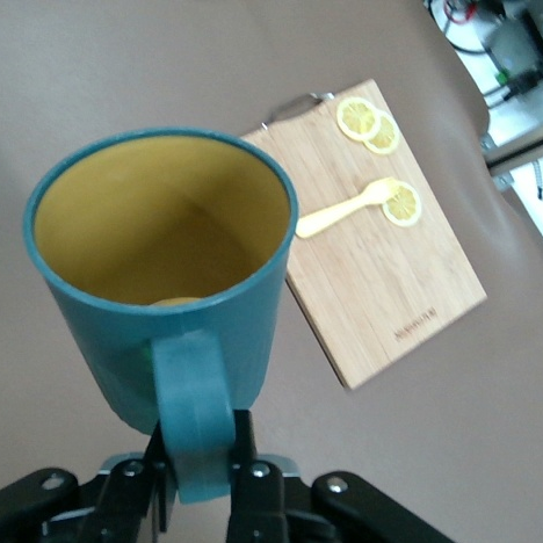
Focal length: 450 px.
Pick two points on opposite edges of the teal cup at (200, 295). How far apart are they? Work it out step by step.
Real size ≈ 10.8 cm
Opposite edges: (116, 136), (255, 398)
Size in pixels = √((255 − 116)² + (398 − 136)²) = 297 px
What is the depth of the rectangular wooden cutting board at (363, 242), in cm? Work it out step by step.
Real size ≈ 32.6 cm
Opposite edges: (298, 116), (417, 346)
Size in pixels = √((417 − 298)² + (346 − 116)²) = 259 px
Distance = focal length × real size ÷ size in pixels = 450 × 32.6 ÷ 259 = 56.6 cm
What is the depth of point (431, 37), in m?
0.646
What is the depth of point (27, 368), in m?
0.466
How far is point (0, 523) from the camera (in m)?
0.095
